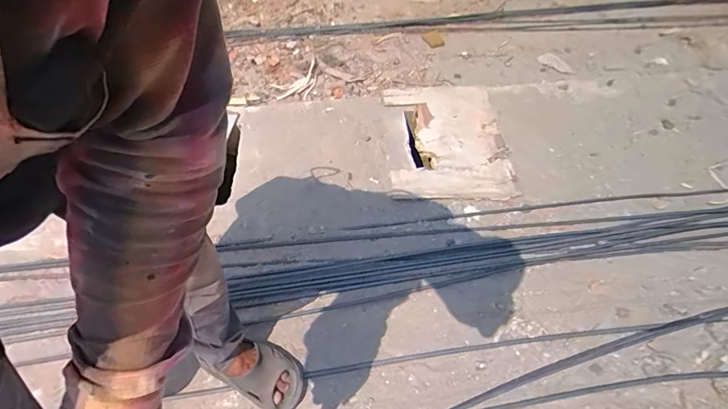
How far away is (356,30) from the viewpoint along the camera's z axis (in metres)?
1.634

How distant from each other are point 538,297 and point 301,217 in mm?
617

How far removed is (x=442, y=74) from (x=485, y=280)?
81.2 cm

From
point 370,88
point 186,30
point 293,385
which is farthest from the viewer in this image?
point 370,88

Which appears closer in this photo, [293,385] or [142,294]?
[142,294]

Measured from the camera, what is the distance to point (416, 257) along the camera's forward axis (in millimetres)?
1014

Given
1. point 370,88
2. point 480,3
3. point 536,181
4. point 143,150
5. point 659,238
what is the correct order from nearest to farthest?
point 143,150
point 659,238
point 536,181
point 370,88
point 480,3

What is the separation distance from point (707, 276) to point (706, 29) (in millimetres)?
818

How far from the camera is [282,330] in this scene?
91.7cm

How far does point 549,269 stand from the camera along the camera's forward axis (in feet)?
3.174

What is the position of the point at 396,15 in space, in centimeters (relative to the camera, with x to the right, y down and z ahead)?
(13.6, -79.4, 169.9)

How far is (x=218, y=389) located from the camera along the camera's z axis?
0.839 m

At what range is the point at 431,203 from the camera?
1.105 meters

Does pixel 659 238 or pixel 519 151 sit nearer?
pixel 659 238

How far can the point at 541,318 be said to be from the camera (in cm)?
89.1

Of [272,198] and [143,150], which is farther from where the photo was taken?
[272,198]

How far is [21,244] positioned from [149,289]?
1044mm

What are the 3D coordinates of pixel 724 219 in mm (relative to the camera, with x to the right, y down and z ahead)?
(846, 34, 952)

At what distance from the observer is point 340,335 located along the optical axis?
2.969 ft

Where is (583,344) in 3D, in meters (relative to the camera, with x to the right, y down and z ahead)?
(0.459, 0.293, 0.846)

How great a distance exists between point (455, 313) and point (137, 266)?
76.6 centimetres

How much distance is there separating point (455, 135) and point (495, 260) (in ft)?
1.486

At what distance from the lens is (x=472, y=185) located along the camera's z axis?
3.722ft
